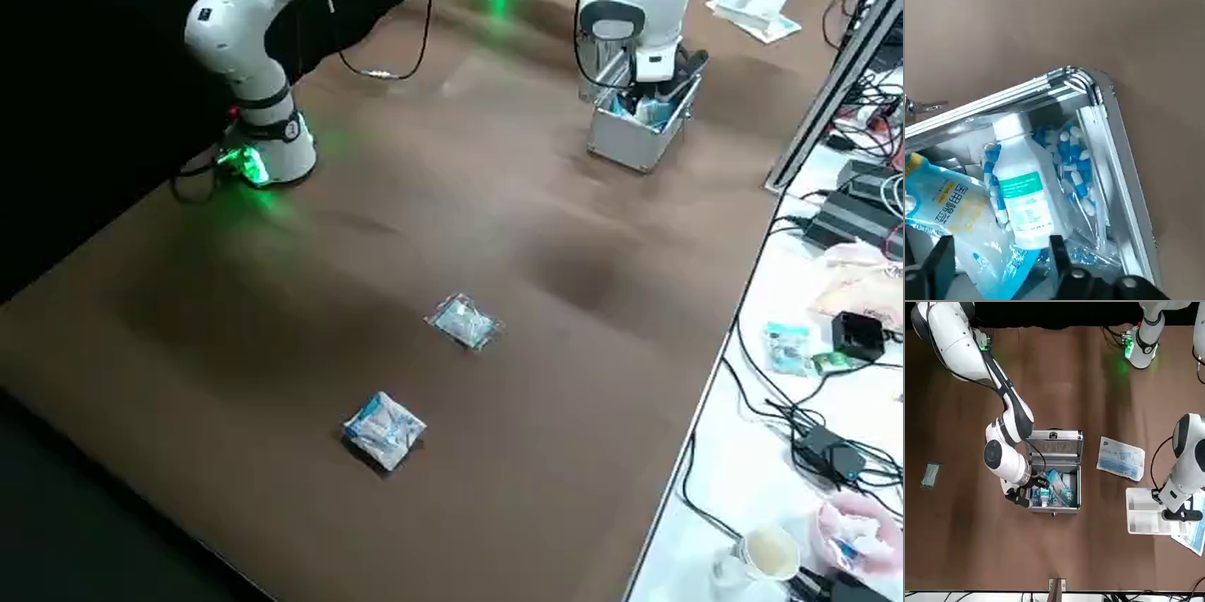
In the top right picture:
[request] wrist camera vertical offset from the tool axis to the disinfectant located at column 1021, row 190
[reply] Up: 18 mm.
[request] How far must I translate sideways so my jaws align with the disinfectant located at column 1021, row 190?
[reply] Right: 11 mm.
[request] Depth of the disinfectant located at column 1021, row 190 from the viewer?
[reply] Roughly 201 mm.
